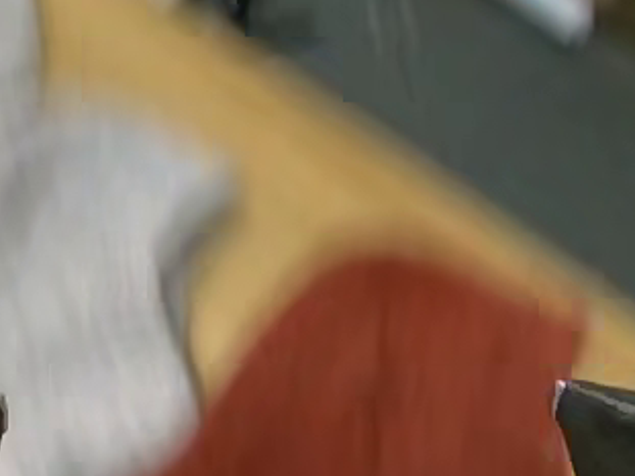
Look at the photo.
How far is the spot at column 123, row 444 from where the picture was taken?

166 mm or so.

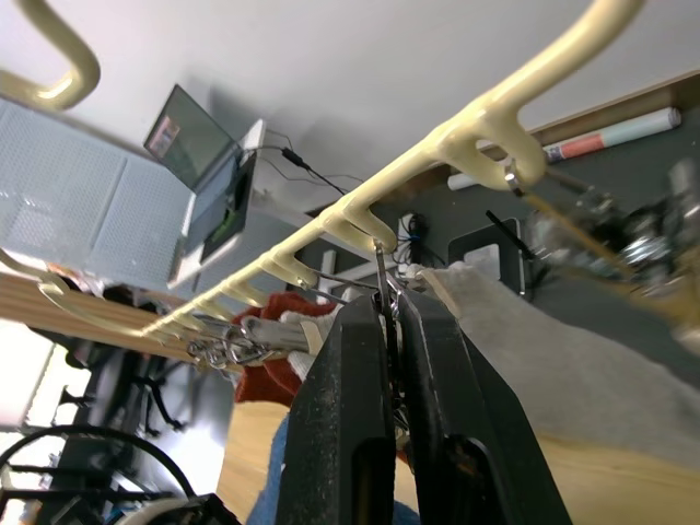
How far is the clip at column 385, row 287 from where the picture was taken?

103 mm or so.

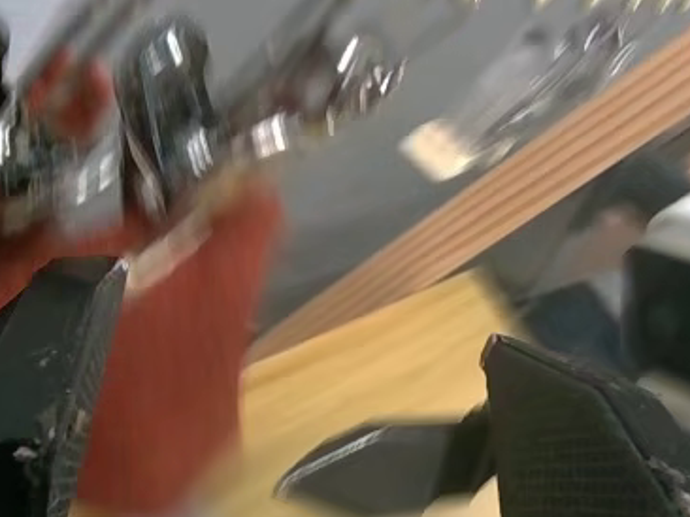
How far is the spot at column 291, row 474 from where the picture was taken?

171 mm or so.

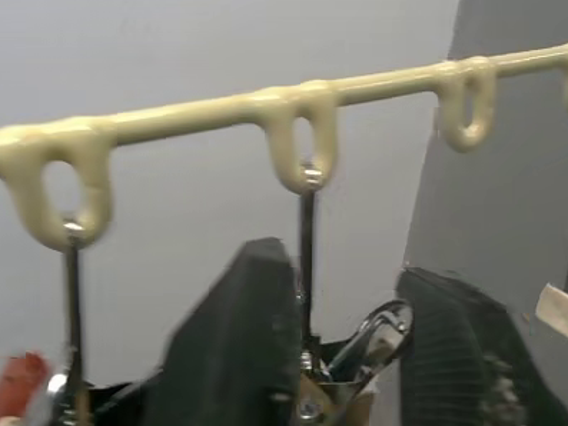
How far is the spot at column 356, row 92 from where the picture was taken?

121 mm or so.

